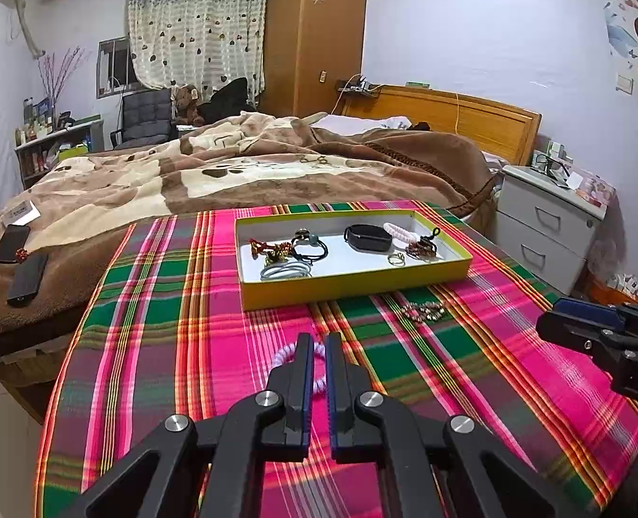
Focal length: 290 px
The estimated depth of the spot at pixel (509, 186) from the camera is 83.5 centimetres.
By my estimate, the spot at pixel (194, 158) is 98.0 centimetres from the camera.
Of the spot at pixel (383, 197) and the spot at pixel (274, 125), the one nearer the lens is the spot at pixel (383, 197).
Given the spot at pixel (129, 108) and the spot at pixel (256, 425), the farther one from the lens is the spot at pixel (129, 108).
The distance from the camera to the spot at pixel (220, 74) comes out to 217.1 centimetres.
